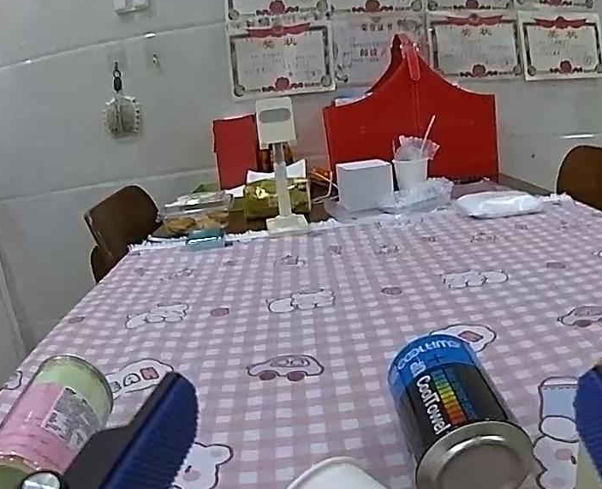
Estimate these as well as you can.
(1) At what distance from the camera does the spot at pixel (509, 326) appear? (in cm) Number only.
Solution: 47.6
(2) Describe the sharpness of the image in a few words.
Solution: Somewhat soft and grainy
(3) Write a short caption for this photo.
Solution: A robot's gripper reaches over a dining table with cans on it and assorted items at the far end.
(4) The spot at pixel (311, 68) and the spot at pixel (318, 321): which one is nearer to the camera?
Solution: spot at pixel (318, 321)
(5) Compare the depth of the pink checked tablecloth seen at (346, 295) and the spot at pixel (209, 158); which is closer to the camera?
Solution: pink checked tablecloth seen at (346, 295)
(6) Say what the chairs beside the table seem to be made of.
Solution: Brown wood
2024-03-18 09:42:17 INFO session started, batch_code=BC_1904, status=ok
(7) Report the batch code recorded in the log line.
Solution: BC_1904
